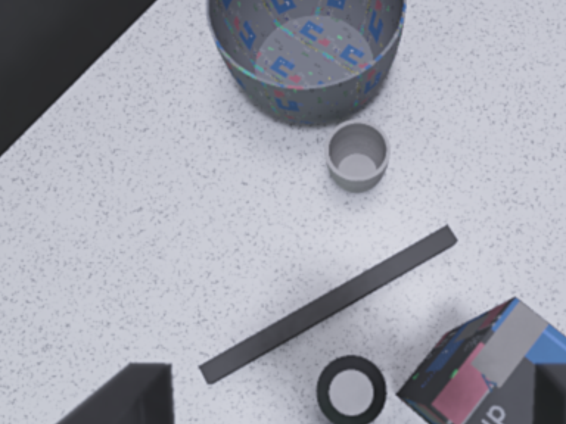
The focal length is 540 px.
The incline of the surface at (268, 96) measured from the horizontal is 86°.
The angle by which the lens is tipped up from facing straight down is 19°.
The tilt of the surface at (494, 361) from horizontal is 0°.
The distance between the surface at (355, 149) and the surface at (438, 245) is 13.4 cm.
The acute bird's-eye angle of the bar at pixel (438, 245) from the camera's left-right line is 28°.
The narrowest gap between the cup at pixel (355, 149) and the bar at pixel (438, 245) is 6.9 cm.
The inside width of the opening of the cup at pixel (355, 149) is 5.5 cm.
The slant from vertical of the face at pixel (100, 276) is 90°.
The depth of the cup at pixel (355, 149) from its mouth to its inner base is 5.7 cm.
